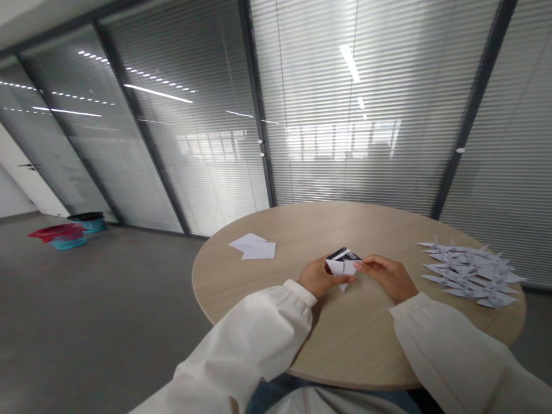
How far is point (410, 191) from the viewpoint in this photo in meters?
1.677

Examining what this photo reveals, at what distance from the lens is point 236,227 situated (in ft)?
2.456

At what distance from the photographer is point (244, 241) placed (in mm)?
620

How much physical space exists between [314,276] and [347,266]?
69 mm

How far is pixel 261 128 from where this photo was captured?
1218 mm

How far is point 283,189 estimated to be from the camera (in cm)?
146.9

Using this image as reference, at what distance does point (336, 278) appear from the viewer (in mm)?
320

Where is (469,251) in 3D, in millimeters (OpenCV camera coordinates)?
(516, 159, 414)

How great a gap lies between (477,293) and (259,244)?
526mm

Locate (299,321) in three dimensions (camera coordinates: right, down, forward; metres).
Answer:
(0.035, 0.221, 0.264)

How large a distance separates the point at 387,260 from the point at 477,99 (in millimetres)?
1062

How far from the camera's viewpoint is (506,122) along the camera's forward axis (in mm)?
711

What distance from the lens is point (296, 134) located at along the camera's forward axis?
6.674 m

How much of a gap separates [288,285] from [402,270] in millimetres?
199

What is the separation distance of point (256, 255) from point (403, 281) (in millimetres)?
366

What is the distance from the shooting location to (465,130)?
2.443ft

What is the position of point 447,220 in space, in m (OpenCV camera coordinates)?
(1.019, 0.104, 0.944)
